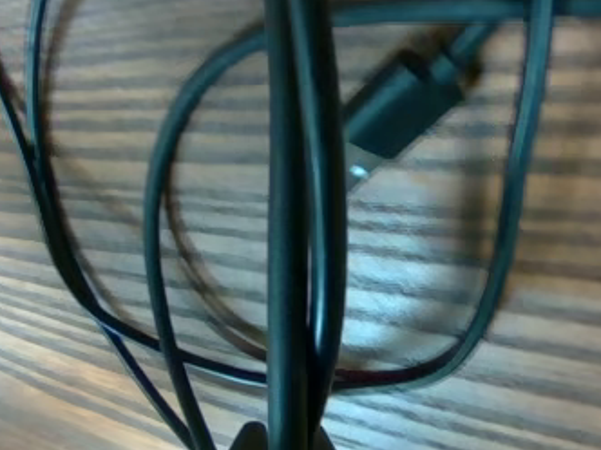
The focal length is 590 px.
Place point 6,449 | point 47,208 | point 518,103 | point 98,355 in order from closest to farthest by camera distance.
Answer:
1. point 518,103
2. point 47,208
3. point 98,355
4. point 6,449

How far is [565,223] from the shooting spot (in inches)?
3.80

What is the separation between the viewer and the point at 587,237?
0.314 ft

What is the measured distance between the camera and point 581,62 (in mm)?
87

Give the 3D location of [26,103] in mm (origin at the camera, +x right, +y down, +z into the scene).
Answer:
(-71, -32, 151)

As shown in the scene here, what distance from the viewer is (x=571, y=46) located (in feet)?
0.283

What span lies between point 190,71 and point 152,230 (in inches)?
1.66

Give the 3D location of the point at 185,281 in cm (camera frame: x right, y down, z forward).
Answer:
(-2.9, 1.4, 15.0)

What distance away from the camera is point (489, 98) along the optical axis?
0.311 ft

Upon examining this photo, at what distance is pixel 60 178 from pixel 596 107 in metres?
0.131

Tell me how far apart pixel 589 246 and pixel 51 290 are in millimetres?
155

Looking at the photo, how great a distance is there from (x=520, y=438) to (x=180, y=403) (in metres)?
0.088

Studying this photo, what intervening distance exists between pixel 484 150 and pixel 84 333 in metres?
0.140

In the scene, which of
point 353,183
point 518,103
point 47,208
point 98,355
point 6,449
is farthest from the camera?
point 6,449

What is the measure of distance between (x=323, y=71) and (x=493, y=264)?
5.5 centimetres

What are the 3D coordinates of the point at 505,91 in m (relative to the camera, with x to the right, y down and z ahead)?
(0.032, -0.021, 0.093)

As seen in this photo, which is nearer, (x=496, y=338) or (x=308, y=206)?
(x=308, y=206)

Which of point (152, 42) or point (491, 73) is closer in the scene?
point (491, 73)

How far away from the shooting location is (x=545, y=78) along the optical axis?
8.9 cm

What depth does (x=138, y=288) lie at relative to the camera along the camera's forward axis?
6.34 inches

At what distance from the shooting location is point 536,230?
0.099 m

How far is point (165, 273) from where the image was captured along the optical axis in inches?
6.01

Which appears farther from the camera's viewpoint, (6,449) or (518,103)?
(6,449)
